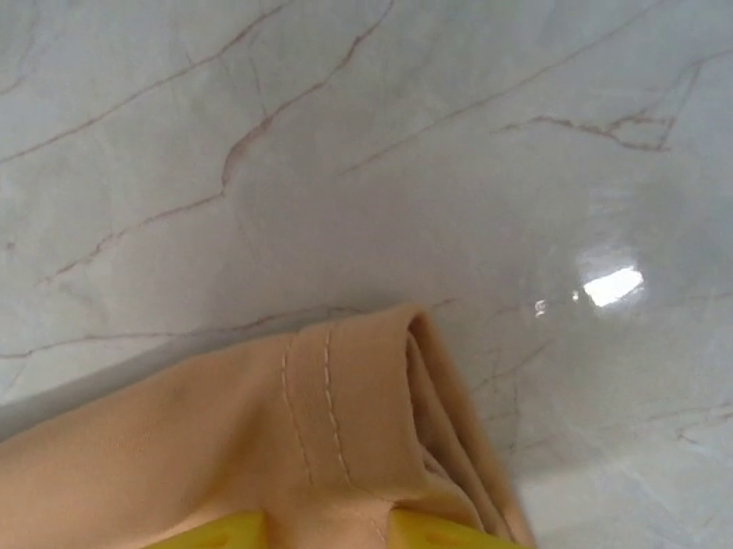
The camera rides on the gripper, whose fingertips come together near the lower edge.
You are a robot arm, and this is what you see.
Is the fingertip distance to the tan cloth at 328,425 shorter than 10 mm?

No

